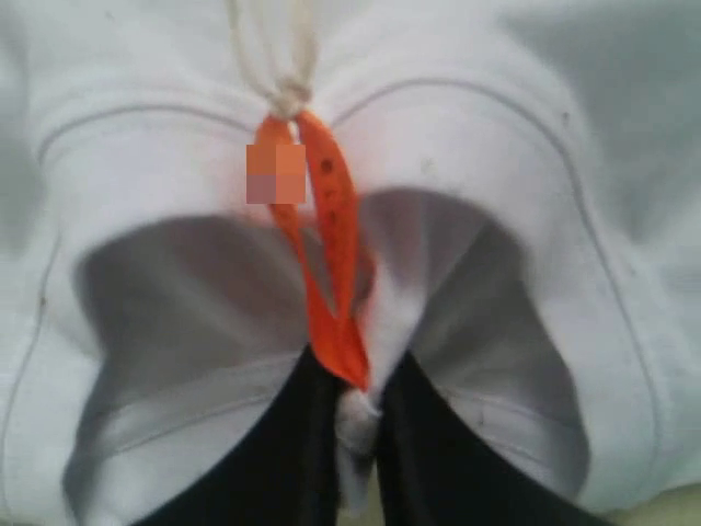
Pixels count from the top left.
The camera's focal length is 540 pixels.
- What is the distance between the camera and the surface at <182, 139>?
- Looks like 105 millimetres.
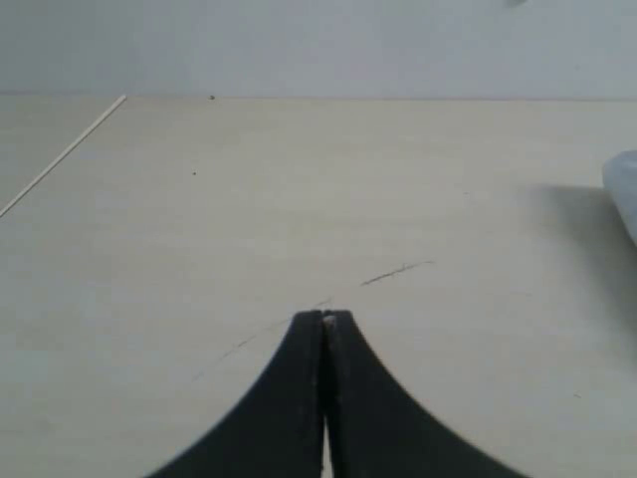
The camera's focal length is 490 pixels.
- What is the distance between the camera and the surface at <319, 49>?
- Looks like 647 millimetres.
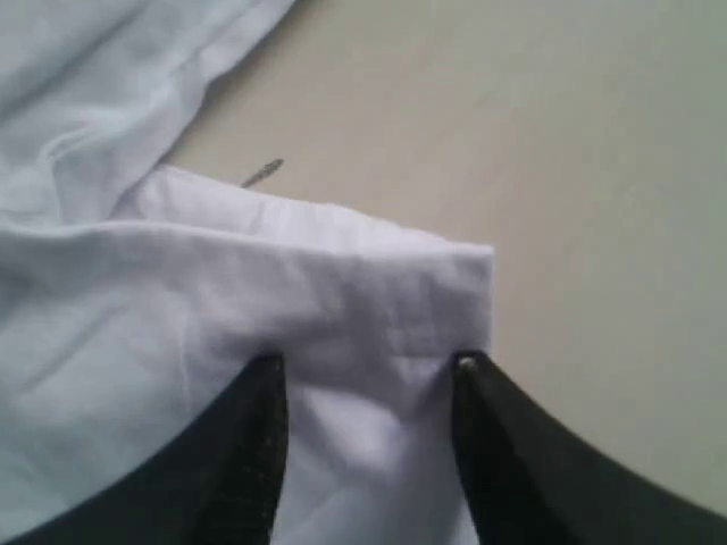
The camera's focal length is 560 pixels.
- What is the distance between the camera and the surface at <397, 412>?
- Looks like 123 millimetres.
